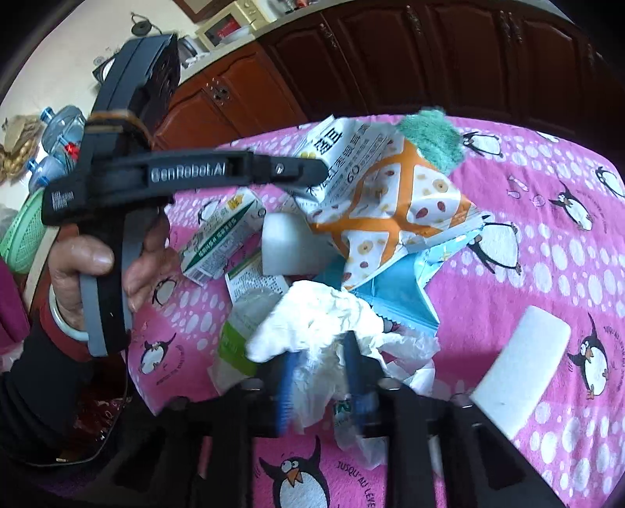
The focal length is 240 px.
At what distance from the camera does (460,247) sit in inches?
5.55

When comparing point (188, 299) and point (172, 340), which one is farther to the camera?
point (188, 299)

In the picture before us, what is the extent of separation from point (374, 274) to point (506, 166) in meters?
0.184

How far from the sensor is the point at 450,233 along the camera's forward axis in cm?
11.3

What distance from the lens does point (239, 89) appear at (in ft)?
2.677

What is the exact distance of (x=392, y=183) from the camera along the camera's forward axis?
4.79 inches

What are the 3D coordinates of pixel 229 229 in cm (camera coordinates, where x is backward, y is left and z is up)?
(-23.6, 8.9, 5.0)

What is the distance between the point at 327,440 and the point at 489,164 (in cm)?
26.1

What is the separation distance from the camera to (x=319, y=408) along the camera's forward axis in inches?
4.18

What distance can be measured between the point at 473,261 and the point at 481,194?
0.068 meters

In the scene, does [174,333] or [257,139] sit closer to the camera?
[174,333]

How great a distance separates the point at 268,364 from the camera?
96 millimetres

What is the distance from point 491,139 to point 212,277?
348 mm

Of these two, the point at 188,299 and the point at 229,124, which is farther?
the point at 229,124

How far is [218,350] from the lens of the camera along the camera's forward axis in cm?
13.5

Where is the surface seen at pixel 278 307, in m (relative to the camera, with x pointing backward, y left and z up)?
(-0.108, 0.016, -0.013)

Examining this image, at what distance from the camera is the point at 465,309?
13.1cm

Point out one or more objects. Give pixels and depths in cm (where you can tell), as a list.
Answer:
- blue wrapper (399, 293): 13.1 cm
- crumpled white tissue (313, 317): 11.1 cm
- green basket (20, 235)
